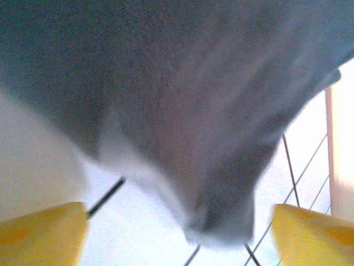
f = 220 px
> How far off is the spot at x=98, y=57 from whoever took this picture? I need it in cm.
9.1 centimetres
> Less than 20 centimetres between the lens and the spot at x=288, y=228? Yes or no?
Yes
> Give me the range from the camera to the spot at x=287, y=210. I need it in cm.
8.2 centimetres
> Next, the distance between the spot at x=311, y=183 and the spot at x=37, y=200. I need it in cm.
34.2 centimetres
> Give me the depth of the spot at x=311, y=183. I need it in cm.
31.4 centimetres
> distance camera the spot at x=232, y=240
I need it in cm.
11.1 centimetres
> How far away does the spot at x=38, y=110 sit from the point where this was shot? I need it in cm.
8.3 centimetres
